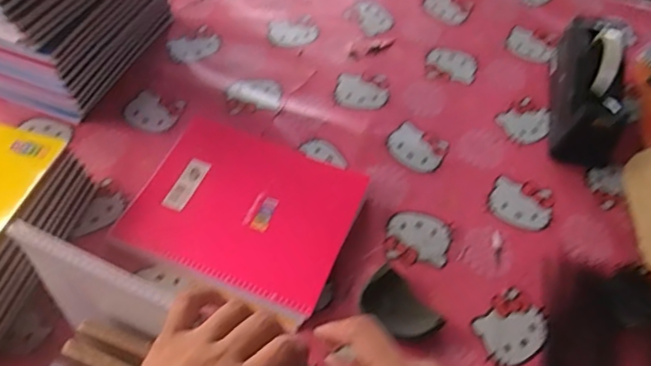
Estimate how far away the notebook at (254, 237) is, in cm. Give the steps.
Opposite edges: (157, 168), (337, 256)
Physical size ~ 24.2 cm
Size in pixels = sqrt((337 - 157)**2 + (256 - 168)**2) = 200 px
Focal length ~ 530 px
Distance = focal length * physical size / size in pixels = 530 * 24.2 / 200 = 64.1 cm
